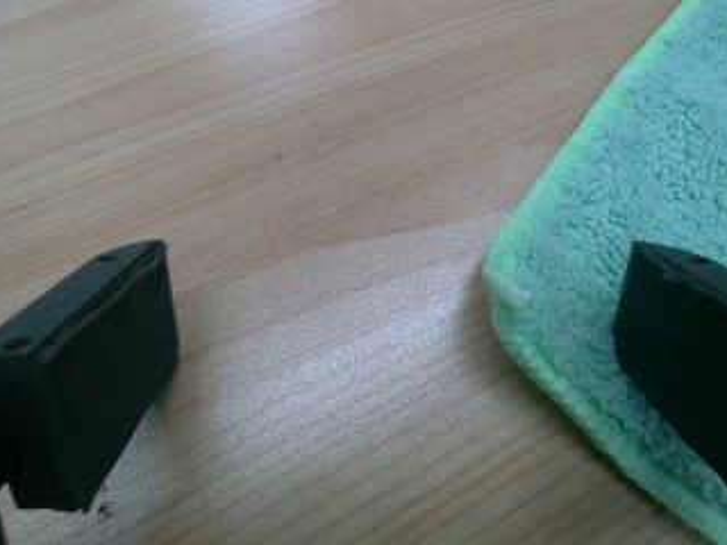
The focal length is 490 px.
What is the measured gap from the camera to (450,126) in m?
0.121

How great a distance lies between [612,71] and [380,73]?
6.2 centimetres

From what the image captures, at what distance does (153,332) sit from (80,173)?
2.22 inches

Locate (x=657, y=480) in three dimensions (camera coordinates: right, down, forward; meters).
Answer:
(0.049, 0.035, 0.082)

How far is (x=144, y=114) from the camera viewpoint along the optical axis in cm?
12.1

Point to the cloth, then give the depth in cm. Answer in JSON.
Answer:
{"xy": [721, 146], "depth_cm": 11.6}

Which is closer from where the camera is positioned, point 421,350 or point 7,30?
point 421,350

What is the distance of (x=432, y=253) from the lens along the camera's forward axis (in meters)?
0.107

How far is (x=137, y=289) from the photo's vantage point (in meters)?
0.075

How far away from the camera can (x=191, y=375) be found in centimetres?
9.5

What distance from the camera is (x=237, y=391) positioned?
3.70 inches

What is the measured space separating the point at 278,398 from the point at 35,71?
107 millimetres

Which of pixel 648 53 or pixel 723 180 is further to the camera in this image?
pixel 648 53

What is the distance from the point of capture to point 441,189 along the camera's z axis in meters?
0.114

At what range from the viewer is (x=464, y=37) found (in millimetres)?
134

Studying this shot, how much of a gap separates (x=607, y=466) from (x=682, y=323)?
1.22 inches

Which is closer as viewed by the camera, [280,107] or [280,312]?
[280,312]

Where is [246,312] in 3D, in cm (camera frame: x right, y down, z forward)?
(-2.4, 0.8, 10.1)
